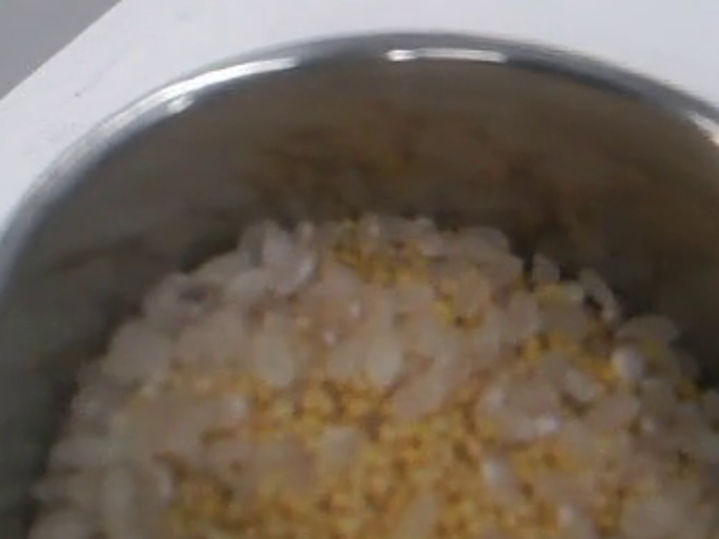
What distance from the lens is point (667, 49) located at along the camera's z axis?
324 mm

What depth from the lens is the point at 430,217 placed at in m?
0.12

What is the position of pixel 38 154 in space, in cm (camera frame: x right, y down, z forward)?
(-12.0, -4.3, 39.0)

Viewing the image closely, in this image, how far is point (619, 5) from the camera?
13.41 inches

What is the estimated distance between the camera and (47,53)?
3.018 feet

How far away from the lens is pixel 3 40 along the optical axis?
2.907 feet

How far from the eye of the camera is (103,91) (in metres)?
0.40

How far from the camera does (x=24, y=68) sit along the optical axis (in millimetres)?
914

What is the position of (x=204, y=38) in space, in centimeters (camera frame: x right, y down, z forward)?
(-6.0, -8.9, 39.7)

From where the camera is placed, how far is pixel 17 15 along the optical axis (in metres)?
0.88

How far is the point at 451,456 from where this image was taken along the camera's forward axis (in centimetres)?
9.6

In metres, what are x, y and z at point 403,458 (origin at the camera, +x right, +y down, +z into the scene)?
(0.004, 0.017, 0.096)
